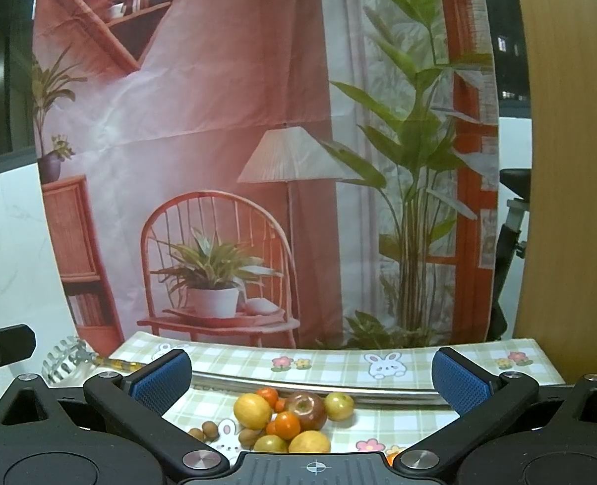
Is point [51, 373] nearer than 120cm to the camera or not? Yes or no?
Yes.
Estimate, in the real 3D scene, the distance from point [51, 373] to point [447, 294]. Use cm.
About 98.2cm.
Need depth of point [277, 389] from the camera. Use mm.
About 586mm.
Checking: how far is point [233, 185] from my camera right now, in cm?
About 85.2cm.
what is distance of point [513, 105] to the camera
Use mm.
About 1131mm.
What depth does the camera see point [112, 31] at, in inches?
About 30.2in.
